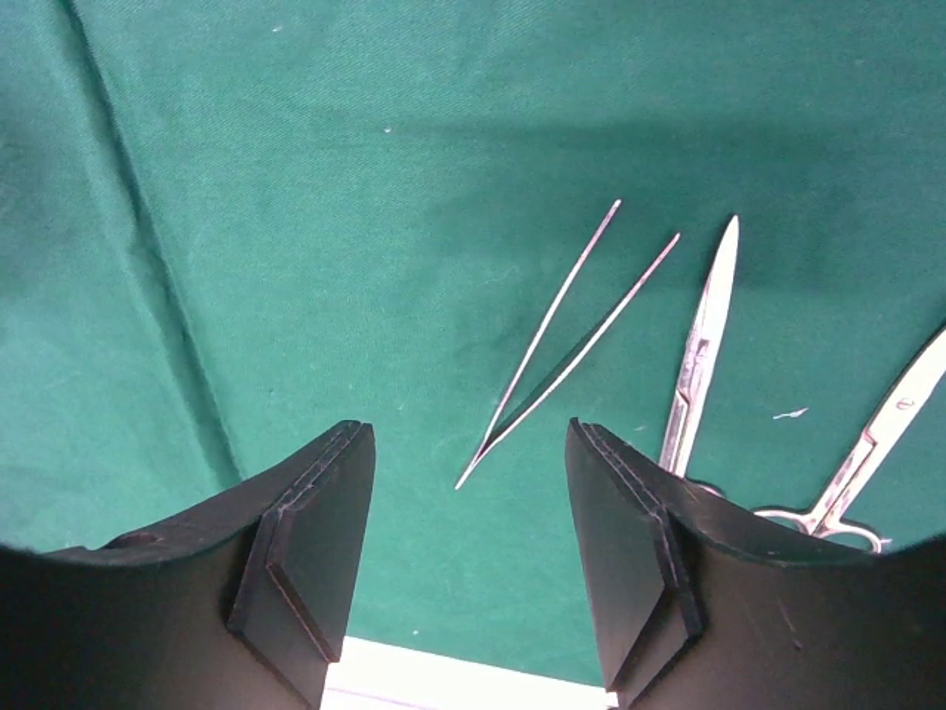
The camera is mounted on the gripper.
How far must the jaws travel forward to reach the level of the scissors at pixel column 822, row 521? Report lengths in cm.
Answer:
1.2 cm.
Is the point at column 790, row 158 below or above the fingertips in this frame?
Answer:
Above.
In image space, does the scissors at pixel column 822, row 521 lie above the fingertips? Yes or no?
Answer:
No.
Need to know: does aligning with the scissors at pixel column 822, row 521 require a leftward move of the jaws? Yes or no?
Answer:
No.
